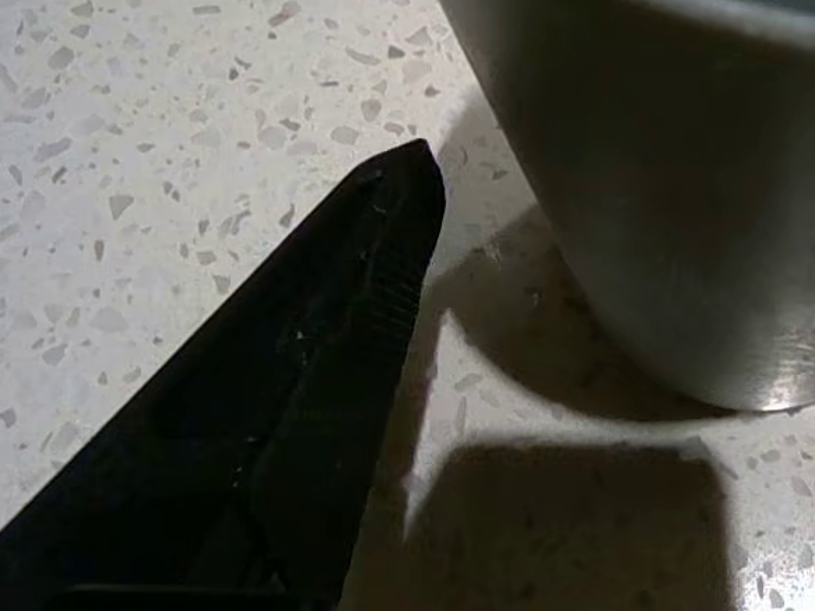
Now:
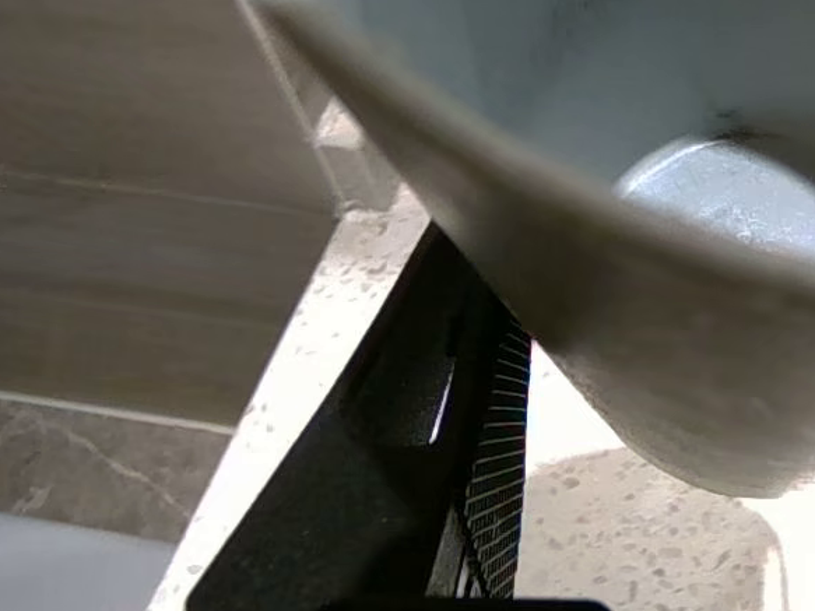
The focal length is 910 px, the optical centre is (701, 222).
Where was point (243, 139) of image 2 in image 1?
out of view
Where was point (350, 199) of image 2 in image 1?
out of view
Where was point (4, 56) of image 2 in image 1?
out of view
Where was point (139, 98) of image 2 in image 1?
out of view
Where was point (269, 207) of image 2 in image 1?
out of view
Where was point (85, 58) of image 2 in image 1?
out of view
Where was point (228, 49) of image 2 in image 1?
out of view
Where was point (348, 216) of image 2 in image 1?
out of view
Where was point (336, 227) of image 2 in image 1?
out of view
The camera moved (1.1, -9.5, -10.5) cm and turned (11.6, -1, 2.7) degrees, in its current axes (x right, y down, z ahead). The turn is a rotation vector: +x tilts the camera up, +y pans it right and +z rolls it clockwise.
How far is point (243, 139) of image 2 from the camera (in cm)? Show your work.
Match in image 1: out of view, so can't triangulate
Depth ≈ 32.2 cm
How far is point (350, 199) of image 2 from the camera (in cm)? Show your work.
Match in image 1: out of view, so can't triangulate
Depth ≈ 34.6 cm
